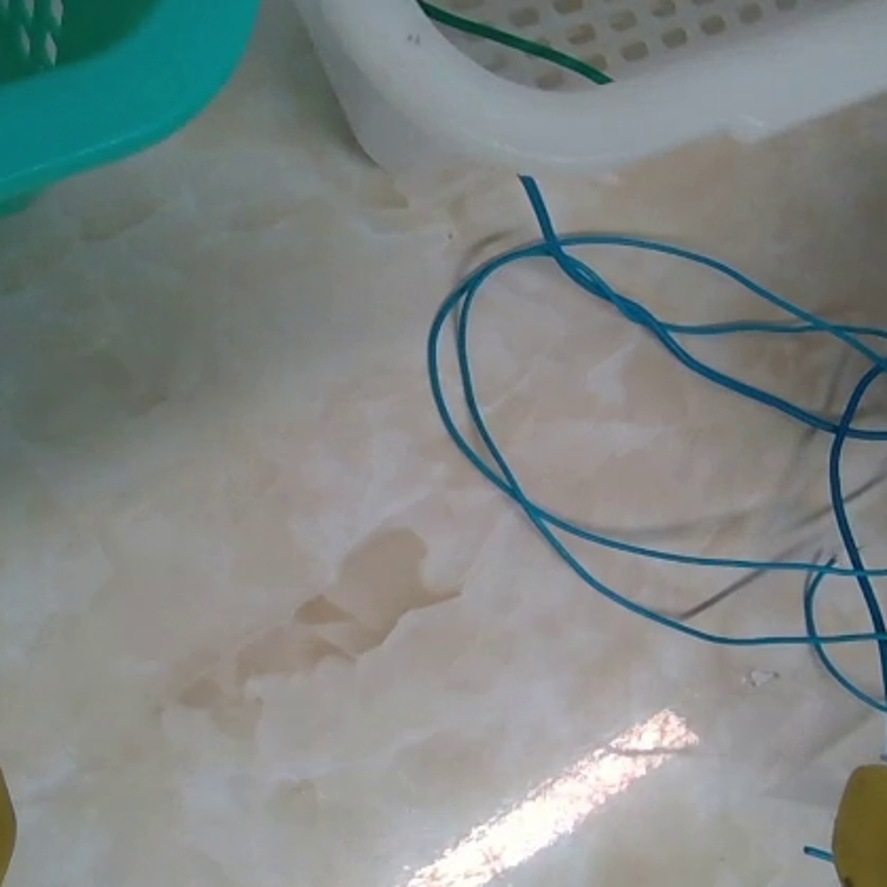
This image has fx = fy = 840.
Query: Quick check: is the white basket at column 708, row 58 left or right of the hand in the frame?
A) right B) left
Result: A
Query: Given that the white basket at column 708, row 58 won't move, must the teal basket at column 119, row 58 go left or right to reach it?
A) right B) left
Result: A
